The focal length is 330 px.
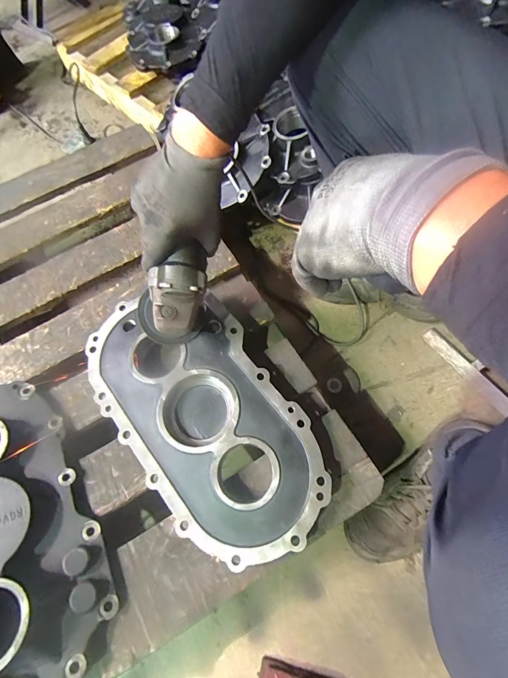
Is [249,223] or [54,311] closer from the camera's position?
[54,311]

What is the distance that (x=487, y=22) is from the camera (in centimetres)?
59.0

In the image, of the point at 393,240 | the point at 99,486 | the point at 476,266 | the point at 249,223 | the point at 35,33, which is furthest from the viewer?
the point at 35,33

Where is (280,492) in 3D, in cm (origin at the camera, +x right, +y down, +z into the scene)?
(3.3, 19.5, 42.7)

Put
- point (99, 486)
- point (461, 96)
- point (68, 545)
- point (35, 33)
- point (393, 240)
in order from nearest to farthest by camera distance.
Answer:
1. point (393, 240)
2. point (461, 96)
3. point (68, 545)
4. point (99, 486)
5. point (35, 33)

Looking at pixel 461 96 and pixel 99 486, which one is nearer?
pixel 461 96

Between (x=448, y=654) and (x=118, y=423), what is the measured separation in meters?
0.419

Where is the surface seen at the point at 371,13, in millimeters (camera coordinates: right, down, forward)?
(113, -311, 318)

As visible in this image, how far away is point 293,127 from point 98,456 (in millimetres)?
698

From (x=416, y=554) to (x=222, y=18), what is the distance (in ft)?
2.397

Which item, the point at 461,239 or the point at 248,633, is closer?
the point at 461,239

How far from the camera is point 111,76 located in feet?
3.097

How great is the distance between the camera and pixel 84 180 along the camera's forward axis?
0.719 meters

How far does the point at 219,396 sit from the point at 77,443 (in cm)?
22.0

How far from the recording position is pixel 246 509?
0.422m

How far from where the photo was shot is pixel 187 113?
327 mm

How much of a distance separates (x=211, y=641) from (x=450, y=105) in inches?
29.86

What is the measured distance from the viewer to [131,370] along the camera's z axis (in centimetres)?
49.4

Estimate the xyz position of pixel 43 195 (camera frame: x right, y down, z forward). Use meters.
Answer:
(-0.447, -0.305, 0.703)

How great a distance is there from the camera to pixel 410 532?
1.647 ft

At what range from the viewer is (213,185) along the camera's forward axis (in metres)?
0.361

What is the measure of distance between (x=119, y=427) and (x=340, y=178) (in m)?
0.414

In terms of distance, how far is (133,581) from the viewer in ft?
1.390
